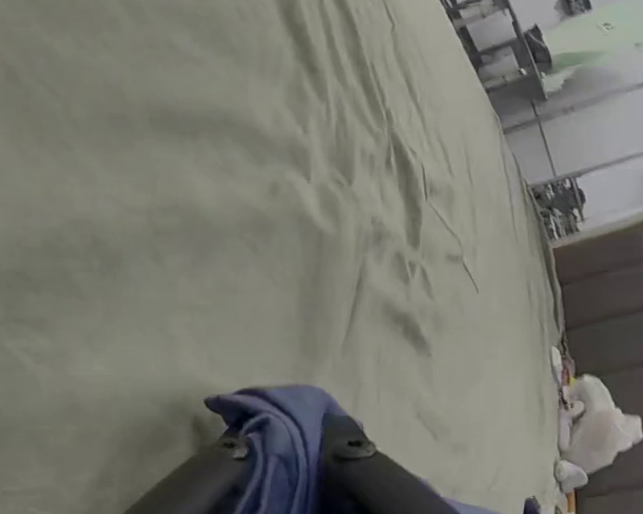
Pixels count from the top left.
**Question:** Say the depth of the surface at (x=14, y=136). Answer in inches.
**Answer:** 4.9

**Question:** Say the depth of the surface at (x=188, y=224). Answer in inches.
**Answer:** 7.1

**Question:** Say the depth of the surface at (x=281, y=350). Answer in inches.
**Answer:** 8.4

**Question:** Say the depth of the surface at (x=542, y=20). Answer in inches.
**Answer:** 188.7

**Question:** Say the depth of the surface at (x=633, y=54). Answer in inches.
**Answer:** 126.6

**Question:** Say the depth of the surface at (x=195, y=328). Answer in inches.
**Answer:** 6.8

